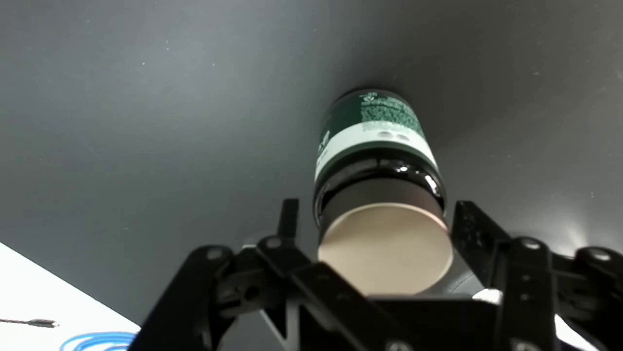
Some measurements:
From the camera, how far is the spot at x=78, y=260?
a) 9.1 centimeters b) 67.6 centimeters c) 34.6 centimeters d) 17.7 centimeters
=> c
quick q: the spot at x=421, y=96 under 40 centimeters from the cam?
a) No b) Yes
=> b
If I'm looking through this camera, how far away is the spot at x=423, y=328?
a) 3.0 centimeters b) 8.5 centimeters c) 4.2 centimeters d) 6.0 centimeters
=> b
